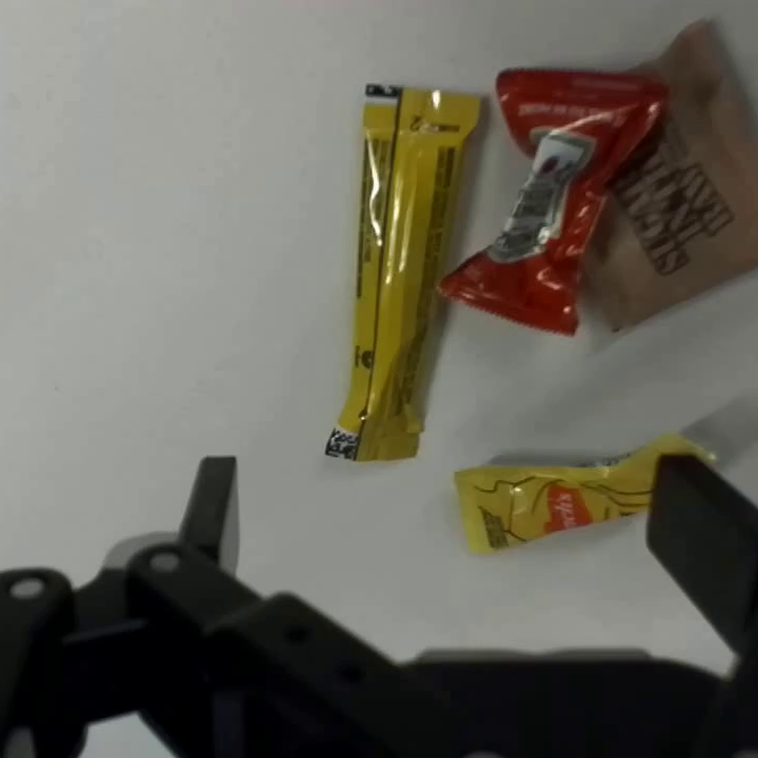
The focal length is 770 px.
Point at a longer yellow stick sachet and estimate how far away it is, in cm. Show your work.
Position in the image: (399, 275)
Edge pixels: (383, 461), (424, 88)
Span in the image = √((424 - 383)² + (461 - 88)²) = 375 px
True span ≈ 11.0 cm
Depth = focal length · true span / span in the image = 770 · 11.0 / 375 = 22.6 cm
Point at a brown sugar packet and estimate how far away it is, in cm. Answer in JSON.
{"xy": [694, 212], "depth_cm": 19.4}
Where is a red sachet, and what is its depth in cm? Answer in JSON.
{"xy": [552, 200], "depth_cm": 19.3}
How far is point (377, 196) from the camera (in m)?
0.205
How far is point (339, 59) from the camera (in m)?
0.199
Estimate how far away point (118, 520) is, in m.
0.279
